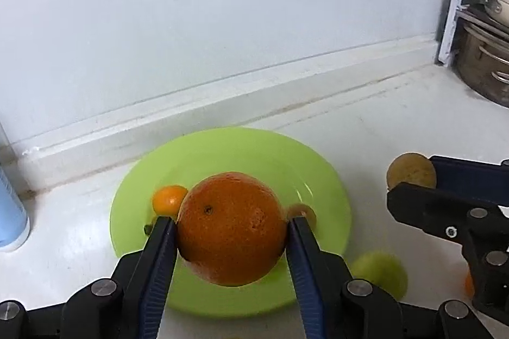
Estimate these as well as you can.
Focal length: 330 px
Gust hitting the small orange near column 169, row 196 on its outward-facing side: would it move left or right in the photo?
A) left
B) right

B)

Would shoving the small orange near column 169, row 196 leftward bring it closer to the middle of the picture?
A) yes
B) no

B)

